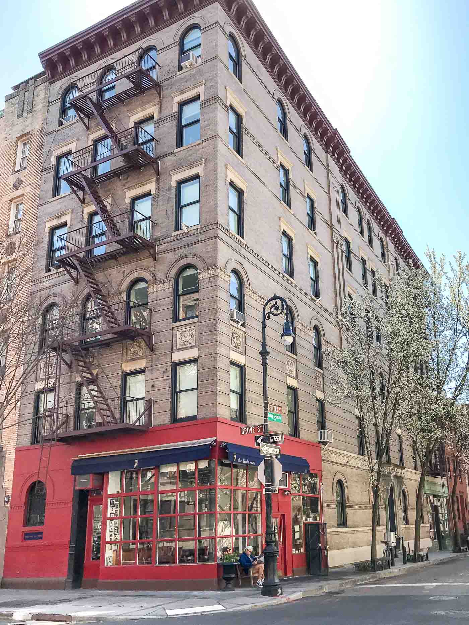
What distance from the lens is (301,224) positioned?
2922 centimetres

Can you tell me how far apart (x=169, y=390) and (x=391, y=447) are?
21648 mm

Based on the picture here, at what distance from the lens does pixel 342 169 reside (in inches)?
1455

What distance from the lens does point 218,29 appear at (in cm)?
2381

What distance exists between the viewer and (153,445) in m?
19.9

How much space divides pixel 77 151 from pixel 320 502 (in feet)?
60.3

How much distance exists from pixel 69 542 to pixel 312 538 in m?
8.76

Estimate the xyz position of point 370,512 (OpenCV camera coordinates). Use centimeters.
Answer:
(710, 1041, 3120)

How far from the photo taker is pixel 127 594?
57.9 feet

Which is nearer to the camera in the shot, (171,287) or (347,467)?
(171,287)

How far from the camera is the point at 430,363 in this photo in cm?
3153

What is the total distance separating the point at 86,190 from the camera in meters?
24.1

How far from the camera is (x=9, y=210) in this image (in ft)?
92.8

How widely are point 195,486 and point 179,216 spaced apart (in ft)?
32.0

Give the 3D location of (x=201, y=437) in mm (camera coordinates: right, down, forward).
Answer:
(-1044, 3963, 18922)

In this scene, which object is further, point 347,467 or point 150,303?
point 347,467

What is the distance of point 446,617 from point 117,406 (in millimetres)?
13402

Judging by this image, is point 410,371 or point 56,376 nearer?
point 56,376

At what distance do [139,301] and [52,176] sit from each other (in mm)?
8724

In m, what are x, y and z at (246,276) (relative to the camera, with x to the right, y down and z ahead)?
(0.45, -1.36, 22.53)

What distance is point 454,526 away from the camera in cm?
4009

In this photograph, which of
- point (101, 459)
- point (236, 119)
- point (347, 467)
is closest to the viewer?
point (101, 459)

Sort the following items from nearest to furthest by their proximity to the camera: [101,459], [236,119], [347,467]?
[101,459] < [236,119] < [347,467]
